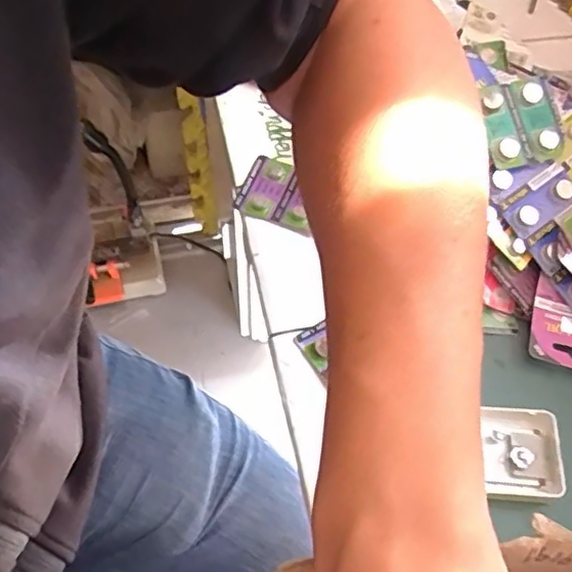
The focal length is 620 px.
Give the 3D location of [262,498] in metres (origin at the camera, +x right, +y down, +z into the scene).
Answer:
(-0.018, 0.172, 0.499)

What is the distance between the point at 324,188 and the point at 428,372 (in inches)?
3.21

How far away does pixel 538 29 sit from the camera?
520mm

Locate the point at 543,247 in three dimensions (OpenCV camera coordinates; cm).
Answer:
(14.8, -2.2, 35.0)

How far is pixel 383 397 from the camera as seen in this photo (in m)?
0.182

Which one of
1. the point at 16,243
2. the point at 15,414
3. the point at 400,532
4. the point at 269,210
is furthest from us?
the point at 269,210

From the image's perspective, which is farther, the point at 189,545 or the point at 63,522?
the point at 189,545

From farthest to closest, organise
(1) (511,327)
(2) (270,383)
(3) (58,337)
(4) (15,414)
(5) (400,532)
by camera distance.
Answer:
(2) (270,383)
(1) (511,327)
(3) (58,337)
(4) (15,414)
(5) (400,532)

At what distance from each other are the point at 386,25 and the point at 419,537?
6.65 inches

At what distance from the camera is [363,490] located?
17.6 centimetres

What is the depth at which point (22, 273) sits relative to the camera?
0.754ft

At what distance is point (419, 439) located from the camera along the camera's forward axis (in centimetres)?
17.7

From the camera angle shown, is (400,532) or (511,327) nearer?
(400,532)

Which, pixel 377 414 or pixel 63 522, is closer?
pixel 377 414

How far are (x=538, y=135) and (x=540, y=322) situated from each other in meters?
0.109

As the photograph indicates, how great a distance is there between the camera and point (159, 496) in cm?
45.4

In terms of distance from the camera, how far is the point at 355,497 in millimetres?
176

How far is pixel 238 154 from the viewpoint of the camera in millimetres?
427

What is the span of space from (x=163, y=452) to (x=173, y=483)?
0.024 m

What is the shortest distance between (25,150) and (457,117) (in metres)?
0.146

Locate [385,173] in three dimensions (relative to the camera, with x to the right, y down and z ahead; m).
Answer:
(0.034, -0.038, 0.213)

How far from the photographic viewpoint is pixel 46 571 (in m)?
0.374

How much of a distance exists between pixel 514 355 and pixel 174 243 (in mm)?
999
